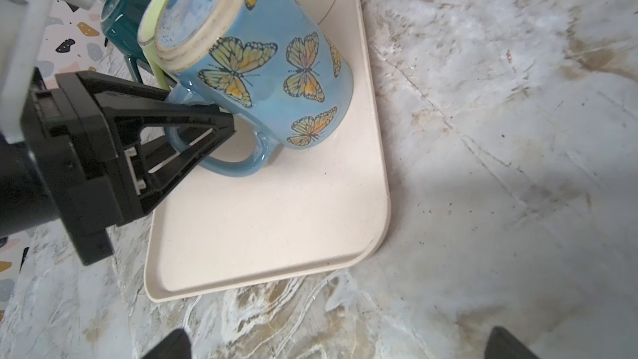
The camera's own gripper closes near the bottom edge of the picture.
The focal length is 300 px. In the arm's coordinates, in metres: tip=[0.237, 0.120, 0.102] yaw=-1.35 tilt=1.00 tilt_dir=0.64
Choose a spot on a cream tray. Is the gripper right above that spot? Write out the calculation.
Cream tray: at (269, 231)
Spot straight below the gripper: (429, 332)
Error right in the picture ≈ -0.123 m
Error up in the picture ≈ 0.067 m
Picture right, in the arm's axes = (cos(yaw), sin(yaw)) = (cos(-1.35), sin(-1.35)) = (0.219, -0.976)
Picture up, in the arm's axes = (-sin(yaw), cos(yaw)) = (0.976, 0.219)
Move = error right × picture right + error up × picture up = -0.123 × (0.219, -0.976) + 0.067 × (0.976, 0.219) = (0.038, 0.135) m
New position = tip + move = (0.237, 0.120) + (0.038, 0.135) = (0.275, 0.255) m
Length of the move = √(0.038² + 0.135²) = 0.140 m
Lined up (within 0.02 m)? 0.140 ≥ 0.02, so no
